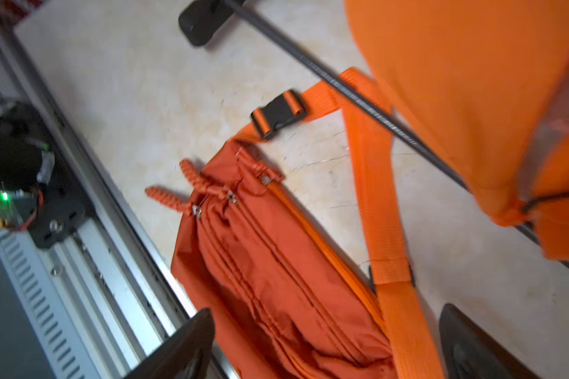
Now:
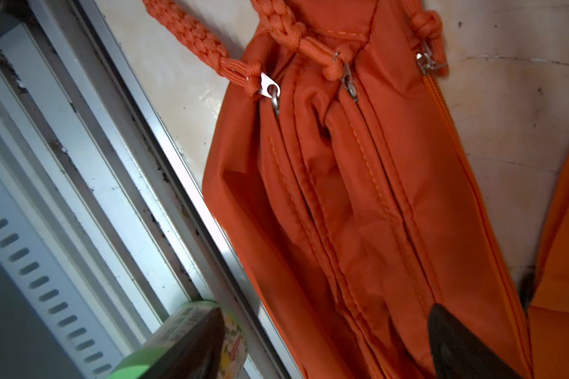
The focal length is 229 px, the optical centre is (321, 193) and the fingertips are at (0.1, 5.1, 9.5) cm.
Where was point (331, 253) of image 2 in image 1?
[246, 286]
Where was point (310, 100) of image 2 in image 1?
[214, 210]
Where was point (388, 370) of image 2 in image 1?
[292, 355]
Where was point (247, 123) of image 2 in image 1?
[190, 229]
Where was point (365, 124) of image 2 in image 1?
[242, 213]
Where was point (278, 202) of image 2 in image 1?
[210, 263]
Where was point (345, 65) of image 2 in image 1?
[228, 191]
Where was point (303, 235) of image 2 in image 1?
[226, 278]
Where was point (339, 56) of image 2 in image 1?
[225, 189]
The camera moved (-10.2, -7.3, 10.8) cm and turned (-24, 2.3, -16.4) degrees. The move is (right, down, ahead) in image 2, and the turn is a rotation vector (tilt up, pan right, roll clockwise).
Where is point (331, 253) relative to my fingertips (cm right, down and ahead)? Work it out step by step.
Match in image 1: (246, 286)
Lens distortion: small
Corrected for the turn = (246, 286) rotated by (24, -2.3, 16.4) degrees = (231, 163)
Shift in x = 231 − 331 = -100 px
Pixels from centre = 231 − 321 = -90 px
Depth = (focal length × move right − pixels from centre × move ahead) / shift = (229 × (-10.2) − (-90) × 10.8) / (-100) = (-2335.8 − (-972)) / (-100) = -1363.8 / (-100) = 13.6 cm
Right of the camera ≈ 0.6 cm
Down from the camera ≈ 3.4 cm
Offset = (right, down, depth) − fingertips = (0.6, 3.4, 13.6) − (0.1, 5.1, 9.5) = (0.5, -1.7, 4.1) cm
If I closed now, would that point be between the fingertips? no
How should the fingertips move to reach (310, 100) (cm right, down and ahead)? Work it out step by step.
Match in image 1: (214, 210)
Lens distortion: small
Corrected for the turn = (214, 210) rotated by (24, -2.3, 16.4) degrees = (206, 74)
Shift in x = 206 − 310 = -104 px
Pixels from centre = 206 − 321 = -115 px
Depth = (focal length × move right − pixels from centre × move ahead) / shift = (229 × (-10.2) − (-115) × 10.8) / (-104) = (-2335.8 − (-1242)) / (-104) = -1093.8 / (-104) = 10.5 cm
Right of the camera ≈ -0.5 cm
Down from the camera ≈ -4.0 cm
Offset = (right, down, depth) − fingertips = (-0.5, -4.0, 10.5) − (0.1, 5.1, 9.5) = (-0.6, -9.1, 1.0) cm
If I closed now, would that point be between the fingertips? no
